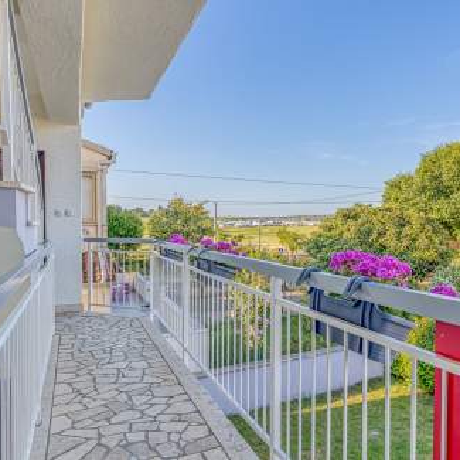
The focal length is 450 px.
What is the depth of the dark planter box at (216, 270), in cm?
285.2
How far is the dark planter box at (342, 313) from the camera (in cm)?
149.8
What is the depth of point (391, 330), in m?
1.292
